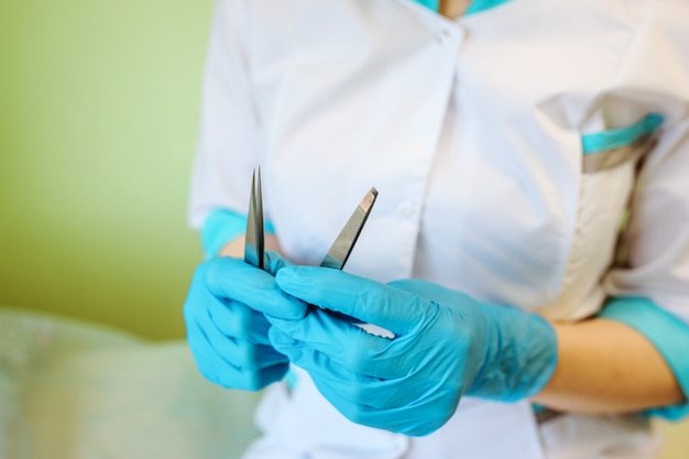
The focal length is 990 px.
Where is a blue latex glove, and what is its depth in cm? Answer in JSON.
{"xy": [415, 352], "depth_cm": 58.4}
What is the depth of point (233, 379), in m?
0.660
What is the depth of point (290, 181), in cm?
68.9
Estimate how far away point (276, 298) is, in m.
0.583
